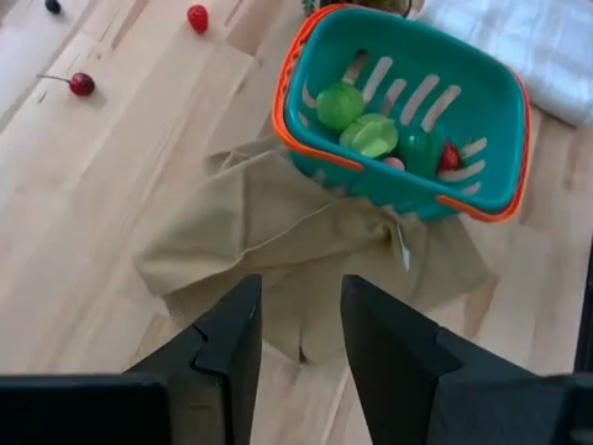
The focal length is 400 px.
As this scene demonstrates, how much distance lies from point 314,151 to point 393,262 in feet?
0.498

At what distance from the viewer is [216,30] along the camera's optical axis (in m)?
0.451

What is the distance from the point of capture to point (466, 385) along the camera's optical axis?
2.14 inches

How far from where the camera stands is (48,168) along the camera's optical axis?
36.5 centimetres

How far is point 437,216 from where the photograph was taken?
41.9 cm

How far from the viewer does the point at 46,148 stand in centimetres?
36.9

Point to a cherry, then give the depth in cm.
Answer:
(82,84), 38.2 cm

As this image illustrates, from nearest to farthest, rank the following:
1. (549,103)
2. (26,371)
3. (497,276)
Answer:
(26,371), (497,276), (549,103)

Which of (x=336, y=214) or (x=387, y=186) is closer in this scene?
(x=387, y=186)

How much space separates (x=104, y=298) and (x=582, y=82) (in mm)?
612

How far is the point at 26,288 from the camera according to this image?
1.091 ft

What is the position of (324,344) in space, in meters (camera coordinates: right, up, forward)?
(0.026, -0.115, 0.379)

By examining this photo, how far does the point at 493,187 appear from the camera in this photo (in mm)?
390

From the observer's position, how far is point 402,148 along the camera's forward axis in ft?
1.394

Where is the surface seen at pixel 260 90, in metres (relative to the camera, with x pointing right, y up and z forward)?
(-0.041, 0.146, 0.443)

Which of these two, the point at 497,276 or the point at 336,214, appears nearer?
the point at 336,214

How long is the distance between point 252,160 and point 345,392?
0.236 meters

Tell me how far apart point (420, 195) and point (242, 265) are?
0.553 feet
